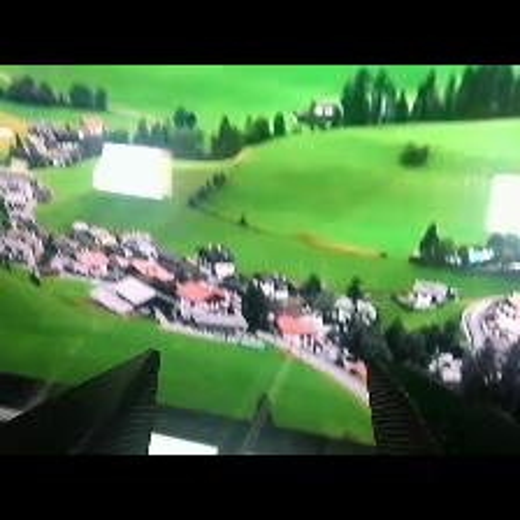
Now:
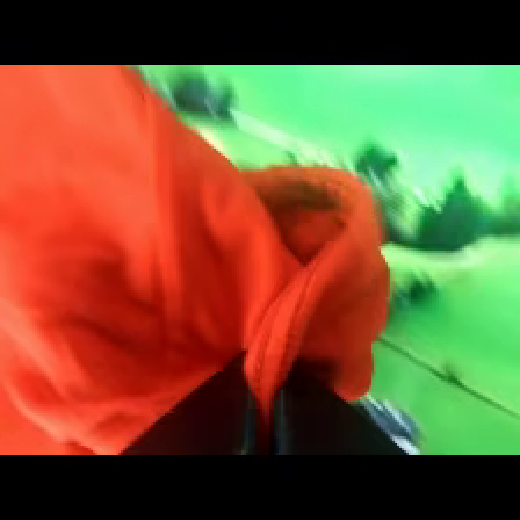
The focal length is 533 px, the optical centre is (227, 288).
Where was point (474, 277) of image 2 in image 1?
[242, 168]
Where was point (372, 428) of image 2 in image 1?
on the gripper
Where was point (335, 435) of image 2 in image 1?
on the gripper
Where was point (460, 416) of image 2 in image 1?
[255, 248]
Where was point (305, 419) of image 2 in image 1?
on the gripper
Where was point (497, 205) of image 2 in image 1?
[243, 126]
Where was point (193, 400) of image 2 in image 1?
on the gripper
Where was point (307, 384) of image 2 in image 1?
on the gripper
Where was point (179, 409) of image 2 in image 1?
on the gripper
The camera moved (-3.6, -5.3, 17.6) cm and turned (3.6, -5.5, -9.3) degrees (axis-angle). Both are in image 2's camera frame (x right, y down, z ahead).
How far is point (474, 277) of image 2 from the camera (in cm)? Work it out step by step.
Match in image 1: (242, 168)
Lens distortion: small
Corrected for the turn = (242, 168) rotated by (-3.6, 5.5, 9.3) degrees = (309, 210)
Parallax in x = 309 - 474 = -165 px
Pixels from centre = 309 - 227 = 82 px
Depth = (focal length × move right - pixels from centre × move ahead) / parallax = (533 × (-3.6) - 82 × 17.6) / (-165) = (-1918.8 - 1443.2) / (-165) = -3362 / (-165) = 20.4 cm
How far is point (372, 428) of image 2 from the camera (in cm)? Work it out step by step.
Match in image 1: it moves with the camera, so can't triangulate
Depth by eye ≈ 11.0 cm
